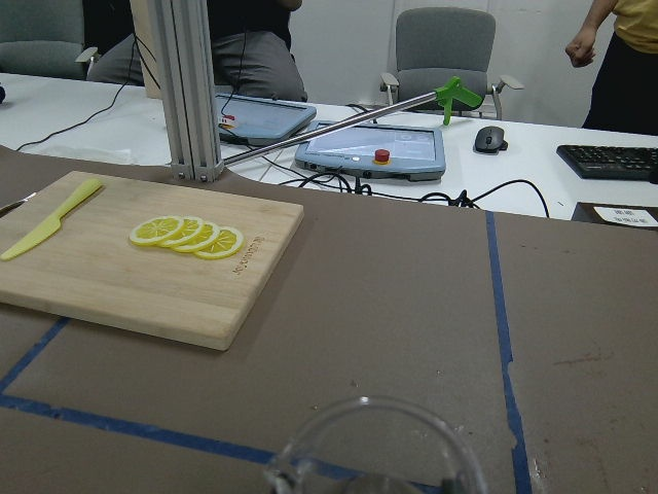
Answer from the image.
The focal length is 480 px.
Question: Camera distance of the point at (290, 278), in metres?
Answer: 0.500 meters

Question: Camera distance of the point at (56, 427), in metres?
Answer: 0.345 meters

Question: Camera distance of the point at (304, 438), in metres?
Answer: 0.342 meters

Question: Camera distance of the point at (101, 379), in metres?
Answer: 0.382 meters

Question: Camera distance of the point at (82, 277), in metres?
Answer: 0.462 meters

Question: Camera distance of the point at (642, 445), in metres?
Answer: 0.350 meters

Question: what is distance of the point at (529, 322) to the camera
Use metres.
Answer: 0.455 meters

